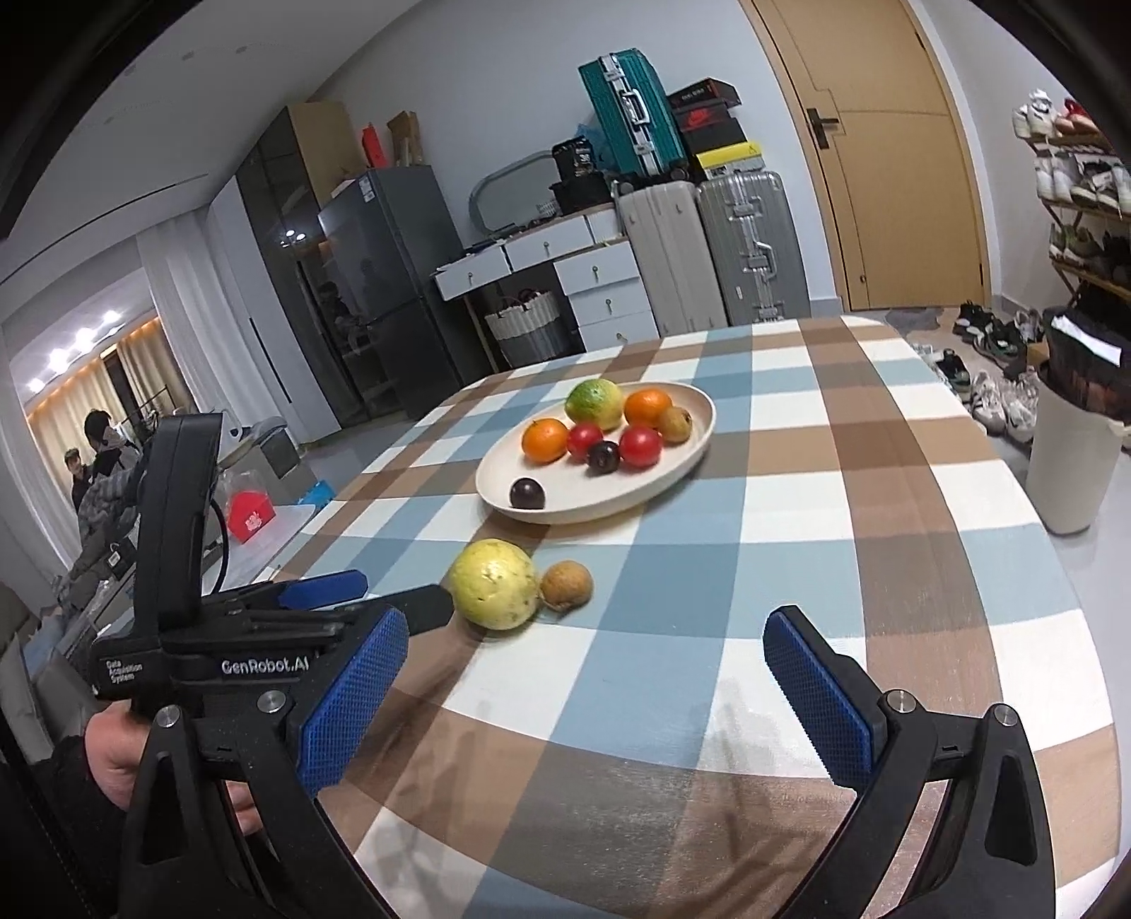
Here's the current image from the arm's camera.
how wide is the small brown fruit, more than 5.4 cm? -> No.
